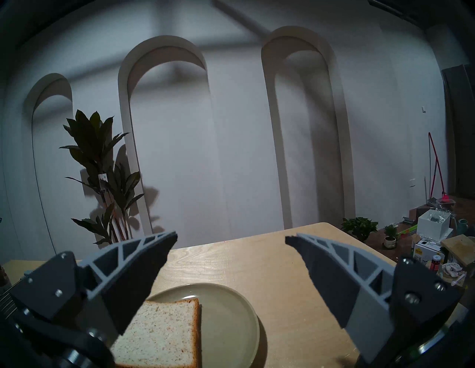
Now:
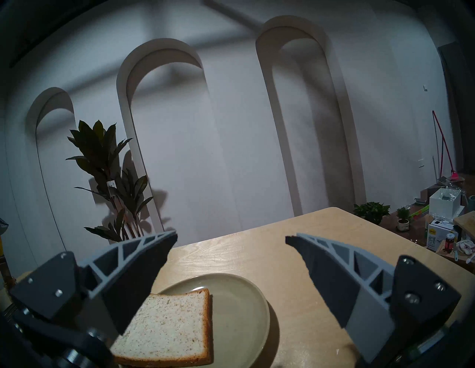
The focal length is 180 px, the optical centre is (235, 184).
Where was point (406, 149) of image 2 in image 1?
[398, 168]
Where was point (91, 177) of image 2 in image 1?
[83, 168]
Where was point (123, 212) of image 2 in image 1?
[112, 206]
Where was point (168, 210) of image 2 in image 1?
[158, 209]
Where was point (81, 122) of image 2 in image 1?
[78, 112]
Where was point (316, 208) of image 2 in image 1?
[307, 221]
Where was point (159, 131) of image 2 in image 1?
[156, 128]
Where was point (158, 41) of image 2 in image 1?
[164, 38]
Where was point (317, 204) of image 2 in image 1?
[307, 215]
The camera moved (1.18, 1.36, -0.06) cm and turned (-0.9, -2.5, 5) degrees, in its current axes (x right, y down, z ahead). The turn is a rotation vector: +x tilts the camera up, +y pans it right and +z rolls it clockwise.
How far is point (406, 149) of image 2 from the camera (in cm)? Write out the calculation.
In image 1: (398, 168)
Lens distortion: too large to triangulate
Estimated depth ≈ 168.1 cm
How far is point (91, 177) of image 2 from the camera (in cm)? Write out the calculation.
In image 1: (83, 168)
Lens distortion: too large to triangulate
Estimated depth ≈ 152.8 cm
